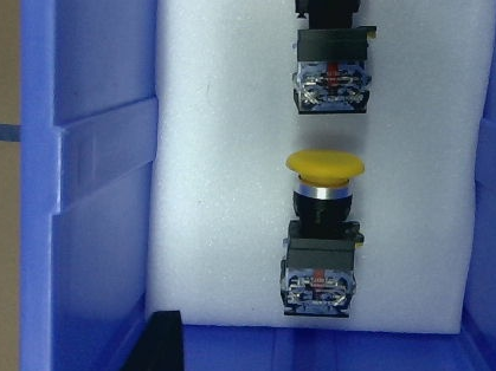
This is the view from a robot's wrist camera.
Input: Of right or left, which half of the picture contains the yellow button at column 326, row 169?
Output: right
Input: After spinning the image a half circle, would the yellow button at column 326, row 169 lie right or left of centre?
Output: left
